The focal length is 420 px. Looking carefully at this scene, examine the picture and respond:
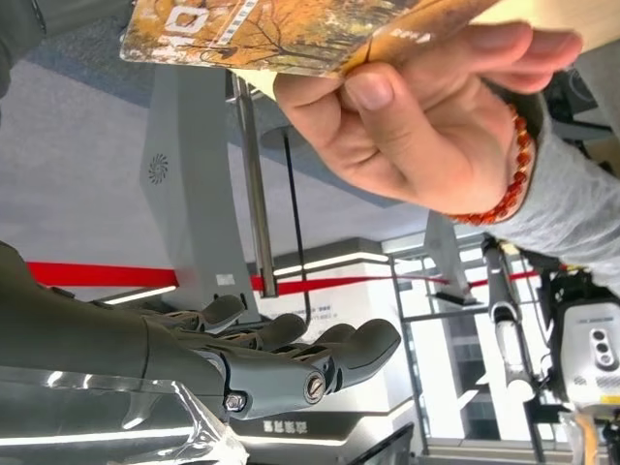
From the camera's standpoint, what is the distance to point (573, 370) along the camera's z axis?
1.555 m

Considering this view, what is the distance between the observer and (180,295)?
3.585 ft

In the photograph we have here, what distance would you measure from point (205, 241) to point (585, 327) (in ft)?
4.489

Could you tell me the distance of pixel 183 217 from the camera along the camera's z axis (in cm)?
110.6

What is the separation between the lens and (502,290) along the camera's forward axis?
184.2cm

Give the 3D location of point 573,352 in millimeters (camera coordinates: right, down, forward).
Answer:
(934, 429, 1569)

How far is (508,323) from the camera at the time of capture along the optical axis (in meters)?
1.770

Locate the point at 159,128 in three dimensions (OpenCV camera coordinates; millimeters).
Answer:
(-453, -313, 1218)

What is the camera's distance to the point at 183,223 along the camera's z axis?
1.104 m

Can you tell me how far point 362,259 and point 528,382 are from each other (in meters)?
3.530

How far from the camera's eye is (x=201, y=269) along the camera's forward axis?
3.520 feet

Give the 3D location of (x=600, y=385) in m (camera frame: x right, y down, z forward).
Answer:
(0.982, 0.521, 1.502)

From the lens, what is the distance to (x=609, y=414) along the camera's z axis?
1.504 m

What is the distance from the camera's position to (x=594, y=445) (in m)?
1.534

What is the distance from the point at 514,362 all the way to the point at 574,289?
0.364 m
